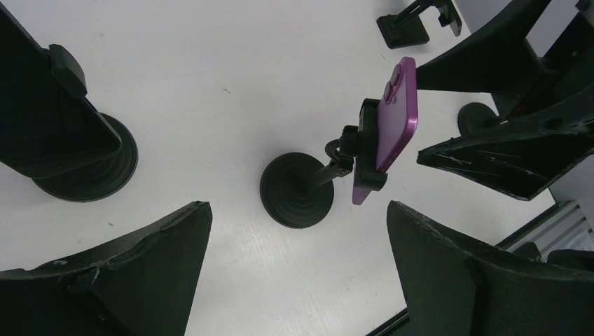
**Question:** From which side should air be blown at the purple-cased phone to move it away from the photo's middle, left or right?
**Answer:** left

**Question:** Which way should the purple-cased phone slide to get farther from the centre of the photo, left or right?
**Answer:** right

